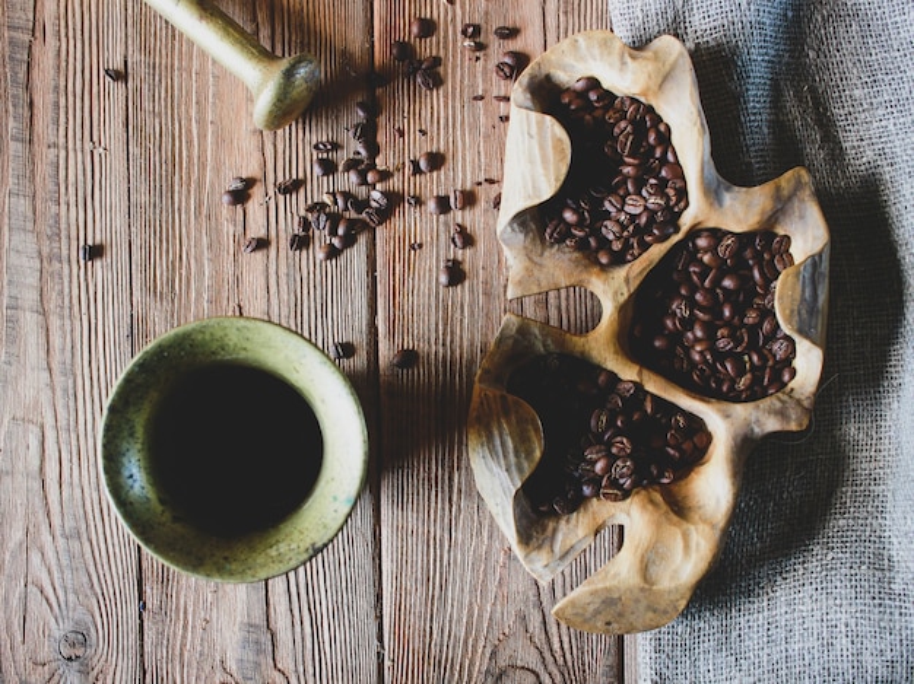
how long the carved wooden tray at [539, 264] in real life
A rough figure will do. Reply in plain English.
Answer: At its longest, the carved wooden tray at [539, 264] measures roughly 236 mm.
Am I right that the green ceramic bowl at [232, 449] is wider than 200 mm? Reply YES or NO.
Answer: NO.
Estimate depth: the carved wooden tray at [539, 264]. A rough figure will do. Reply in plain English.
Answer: The distance from the camera to the carved wooden tray at [539, 264] comes out to 611 mm.
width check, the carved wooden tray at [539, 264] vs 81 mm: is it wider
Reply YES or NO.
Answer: YES.
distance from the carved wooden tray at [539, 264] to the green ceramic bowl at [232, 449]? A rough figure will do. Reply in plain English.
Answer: The real-world distance between the carved wooden tray at [539, 264] and the green ceramic bowl at [232, 449] is approximately 148 mm.
